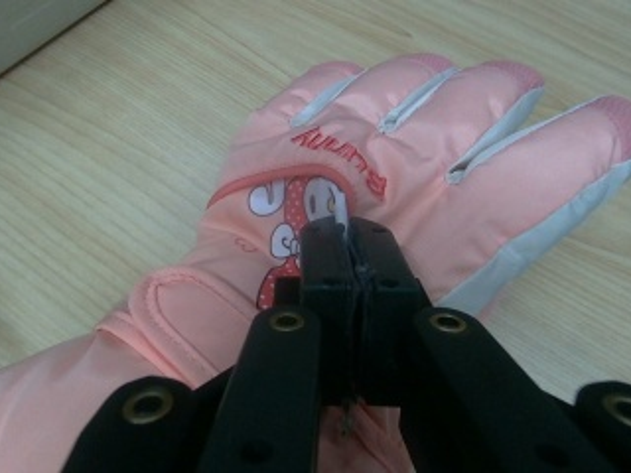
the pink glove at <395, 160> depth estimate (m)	0.140
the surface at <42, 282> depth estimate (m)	0.176
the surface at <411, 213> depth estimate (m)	0.135
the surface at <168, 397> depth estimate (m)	0.058
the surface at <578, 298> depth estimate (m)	0.192
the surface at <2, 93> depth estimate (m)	0.217
